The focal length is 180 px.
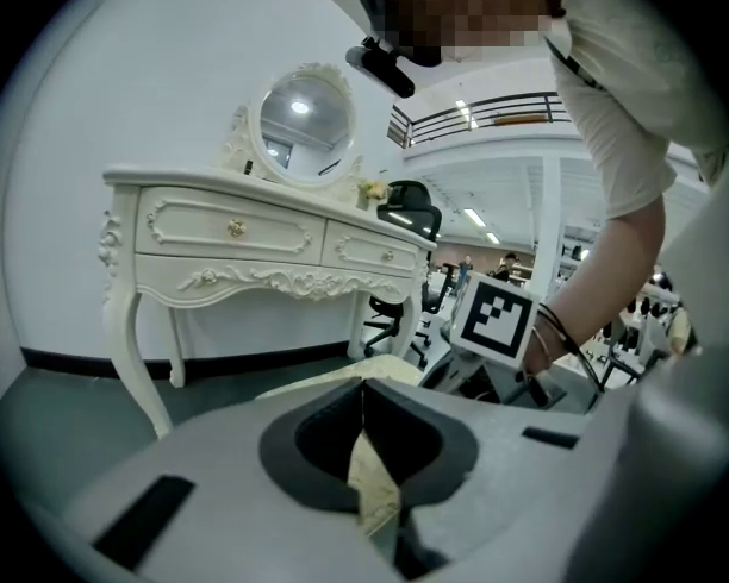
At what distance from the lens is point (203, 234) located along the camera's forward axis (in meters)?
0.252

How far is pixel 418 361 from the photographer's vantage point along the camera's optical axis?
3.992 feet

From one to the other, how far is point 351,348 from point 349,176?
3.245 ft

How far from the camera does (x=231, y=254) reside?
301 millimetres

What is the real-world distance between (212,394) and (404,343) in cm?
88.3

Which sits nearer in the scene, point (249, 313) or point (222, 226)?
point (222, 226)

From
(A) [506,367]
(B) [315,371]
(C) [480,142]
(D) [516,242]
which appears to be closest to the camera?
(A) [506,367]

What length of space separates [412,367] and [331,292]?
0.285m

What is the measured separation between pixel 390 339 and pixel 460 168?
2883 mm

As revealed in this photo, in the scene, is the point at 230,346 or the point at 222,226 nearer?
the point at 222,226

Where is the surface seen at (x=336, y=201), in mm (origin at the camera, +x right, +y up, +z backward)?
(-136, 436, -809)

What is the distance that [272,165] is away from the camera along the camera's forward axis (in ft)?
1.920

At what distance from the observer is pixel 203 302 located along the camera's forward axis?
280 mm

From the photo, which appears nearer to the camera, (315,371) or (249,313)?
(249,313)

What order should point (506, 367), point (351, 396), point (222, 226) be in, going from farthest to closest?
point (222, 226), point (506, 367), point (351, 396)

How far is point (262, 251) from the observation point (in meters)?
0.345

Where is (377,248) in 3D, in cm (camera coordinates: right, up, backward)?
(3.7, 13.0, -52.4)

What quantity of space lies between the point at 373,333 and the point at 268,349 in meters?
0.887

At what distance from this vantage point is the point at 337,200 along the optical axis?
2.657 ft

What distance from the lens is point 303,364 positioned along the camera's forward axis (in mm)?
949

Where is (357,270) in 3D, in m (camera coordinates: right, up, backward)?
(-0.019, 0.061, -0.516)

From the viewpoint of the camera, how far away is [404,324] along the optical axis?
78.1cm
